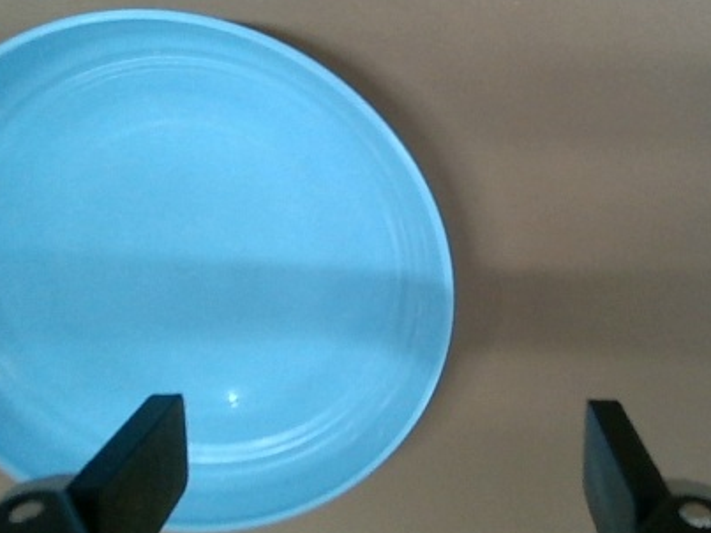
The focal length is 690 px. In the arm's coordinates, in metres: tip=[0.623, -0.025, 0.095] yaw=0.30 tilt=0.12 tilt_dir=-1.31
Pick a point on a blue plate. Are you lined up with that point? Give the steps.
Blue plate: at (140, 203)
Going straight down, the gripper lands at: (405, 274)
Offset right in the image ~ -0.096 m
Offset up in the image ~ 0.027 m
Image right, in the arm's axes = (cos(yaw), sin(yaw)) = (cos(0.30), sin(0.30)) = (0.955, 0.296)
Image up, in the arm's axes = (-sin(yaw), cos(yaw)) = (-0.296, 0.955)
Move = offset right * image right + offset up * image up = -0.096 * (0.955, 0.296) + 0.027 * (-0.296, 0.955) = (-0.100, -0.003) m
Goal = tip + move = (0.623, -0.025) + (-0.100, -0.003) = (0.523, -0.028) m
Distance to move = sqrt((-0.100)**2 + (-0.003)**2) = 0.100 m
Lined up (within 0.02 m)? 0.100 >= 0.02, so no
